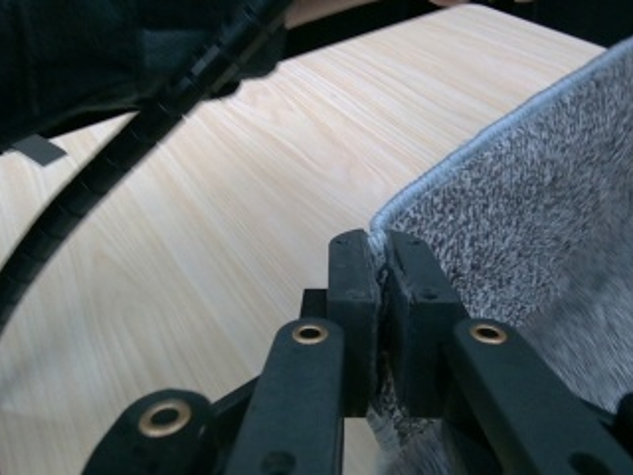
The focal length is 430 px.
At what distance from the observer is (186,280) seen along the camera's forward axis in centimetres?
25.6

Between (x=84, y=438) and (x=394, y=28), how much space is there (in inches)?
19.39

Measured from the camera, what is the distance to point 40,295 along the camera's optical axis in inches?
9.97

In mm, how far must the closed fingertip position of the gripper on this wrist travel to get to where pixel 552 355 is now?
148

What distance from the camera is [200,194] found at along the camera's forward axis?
12.11 inches

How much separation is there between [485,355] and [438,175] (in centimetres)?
6.2

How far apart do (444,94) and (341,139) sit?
121 mm

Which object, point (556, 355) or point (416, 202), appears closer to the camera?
point (416, 202)

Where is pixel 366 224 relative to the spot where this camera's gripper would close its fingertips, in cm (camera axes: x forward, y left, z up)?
(16.9, -1.9, 1.5)

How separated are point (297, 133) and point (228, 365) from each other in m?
0.206

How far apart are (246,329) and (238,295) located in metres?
0.023

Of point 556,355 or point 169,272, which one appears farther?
point 169,272

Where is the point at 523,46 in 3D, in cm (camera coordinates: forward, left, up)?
(45.9, -22.7, 21.0)

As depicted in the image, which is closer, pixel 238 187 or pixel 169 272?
pixel 169 272

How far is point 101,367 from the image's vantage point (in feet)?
0.723

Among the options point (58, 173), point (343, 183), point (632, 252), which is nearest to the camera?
point (632, 252)

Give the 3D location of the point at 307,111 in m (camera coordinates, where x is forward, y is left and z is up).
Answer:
(0.379, 0.007, 0.111)

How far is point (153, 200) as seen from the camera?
1.006 feet

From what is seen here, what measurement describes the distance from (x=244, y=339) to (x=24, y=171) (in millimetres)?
245

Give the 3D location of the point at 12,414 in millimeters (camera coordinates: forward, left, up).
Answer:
(206, 141, -82)

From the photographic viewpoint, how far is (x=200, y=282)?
0.255 metres

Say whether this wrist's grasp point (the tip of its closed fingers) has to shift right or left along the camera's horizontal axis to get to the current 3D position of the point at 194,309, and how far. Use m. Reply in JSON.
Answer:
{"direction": "left", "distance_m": 0.081}

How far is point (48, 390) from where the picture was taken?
0.697ft

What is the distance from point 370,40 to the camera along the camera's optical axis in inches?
18.82

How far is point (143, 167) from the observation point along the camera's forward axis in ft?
1.096

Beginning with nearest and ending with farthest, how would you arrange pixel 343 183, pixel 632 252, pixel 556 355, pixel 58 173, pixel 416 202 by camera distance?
pixel 416 202, pixel 556 355, pixel 632 252, pixel 343 183, pixel 58 173

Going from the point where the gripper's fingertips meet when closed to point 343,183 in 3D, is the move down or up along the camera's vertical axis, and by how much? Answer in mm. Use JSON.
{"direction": "up", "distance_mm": 46}
